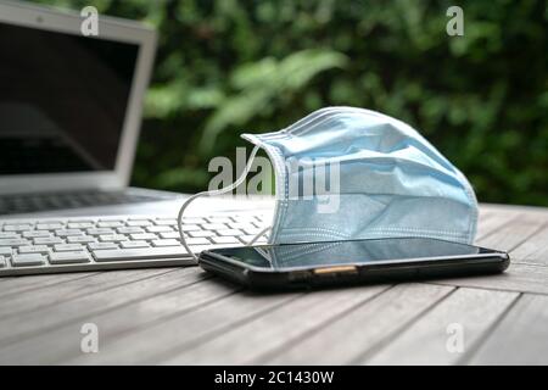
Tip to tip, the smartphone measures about 6 in.
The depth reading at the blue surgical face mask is 22 in.
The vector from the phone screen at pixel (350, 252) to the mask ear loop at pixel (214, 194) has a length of 3 in.
